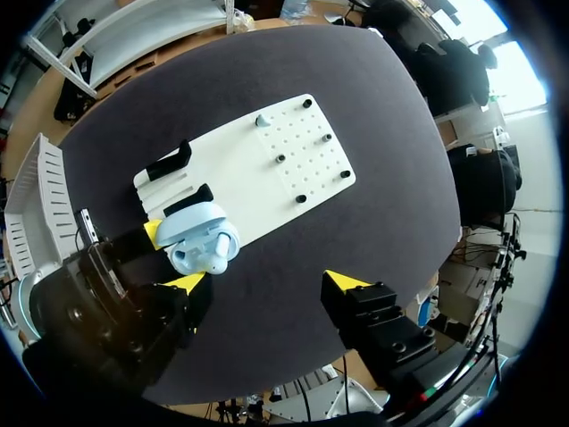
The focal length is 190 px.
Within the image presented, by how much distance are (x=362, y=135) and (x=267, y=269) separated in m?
0.265

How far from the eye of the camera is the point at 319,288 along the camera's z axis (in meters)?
0.279

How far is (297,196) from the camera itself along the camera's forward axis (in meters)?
0.256

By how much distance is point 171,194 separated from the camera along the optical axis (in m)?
0.216

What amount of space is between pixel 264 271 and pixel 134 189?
0.225 metres

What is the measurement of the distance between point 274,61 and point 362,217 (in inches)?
11.94

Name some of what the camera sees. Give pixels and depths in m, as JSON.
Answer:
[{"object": "loose earbud", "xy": [263, 120], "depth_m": 0.207}, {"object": "case", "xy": [199, 241], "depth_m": 0.112}]

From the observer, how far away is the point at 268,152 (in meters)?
0.244

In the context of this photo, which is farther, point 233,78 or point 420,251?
point 420,251

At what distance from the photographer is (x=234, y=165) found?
0.234m

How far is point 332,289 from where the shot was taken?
0.094 meters

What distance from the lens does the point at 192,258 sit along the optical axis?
11.1 centimetres

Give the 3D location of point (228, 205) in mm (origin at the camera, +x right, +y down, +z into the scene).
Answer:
(-72, -10, 236)

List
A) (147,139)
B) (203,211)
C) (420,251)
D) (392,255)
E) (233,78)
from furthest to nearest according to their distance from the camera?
(420,251) > (392,255) > (233,78) > (147,139) > (203,211)

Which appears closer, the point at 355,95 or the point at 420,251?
the point at 355,95

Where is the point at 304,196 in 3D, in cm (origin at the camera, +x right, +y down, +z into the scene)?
(2.6, -2.3, 24.9)

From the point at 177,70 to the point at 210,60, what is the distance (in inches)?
2.31

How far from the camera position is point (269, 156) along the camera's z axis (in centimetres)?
24.5
